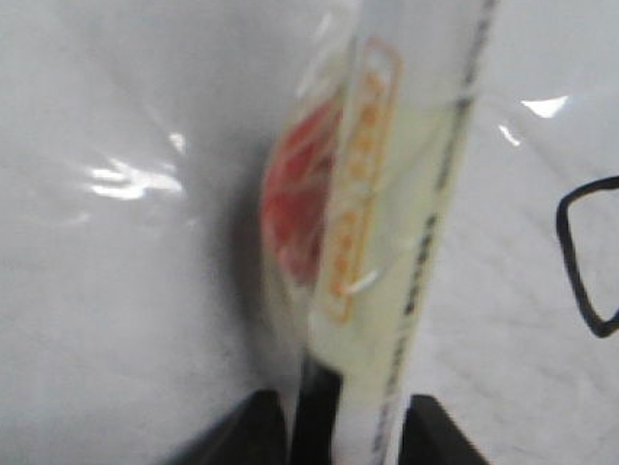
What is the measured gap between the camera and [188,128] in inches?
4.54

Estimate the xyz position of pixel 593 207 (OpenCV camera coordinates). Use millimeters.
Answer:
(61, -6, 153)

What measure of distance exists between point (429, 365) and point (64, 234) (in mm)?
74

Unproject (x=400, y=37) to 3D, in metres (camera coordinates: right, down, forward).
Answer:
(0.011, -0.023, 0.085)

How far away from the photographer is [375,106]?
0.274 ft

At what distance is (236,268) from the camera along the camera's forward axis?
12.3cm

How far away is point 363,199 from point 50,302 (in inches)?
2.14

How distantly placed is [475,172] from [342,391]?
2.26 inches

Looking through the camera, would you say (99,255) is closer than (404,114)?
No

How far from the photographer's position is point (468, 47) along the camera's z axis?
11.6cm

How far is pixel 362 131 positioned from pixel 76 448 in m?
0.072

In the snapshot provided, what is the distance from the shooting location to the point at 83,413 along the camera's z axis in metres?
0.117

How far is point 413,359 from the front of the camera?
0.141 metres

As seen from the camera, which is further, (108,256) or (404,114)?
(108,256)

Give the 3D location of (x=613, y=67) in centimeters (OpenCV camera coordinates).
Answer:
(6.4, -3.4, 14.9)

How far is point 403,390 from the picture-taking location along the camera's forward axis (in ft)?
0.460

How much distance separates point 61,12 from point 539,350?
4.49 inches

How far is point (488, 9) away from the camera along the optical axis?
0.130m

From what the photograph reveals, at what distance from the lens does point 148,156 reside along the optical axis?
0.114 meters

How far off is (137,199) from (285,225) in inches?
1.04

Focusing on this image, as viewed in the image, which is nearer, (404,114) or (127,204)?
(404,114)
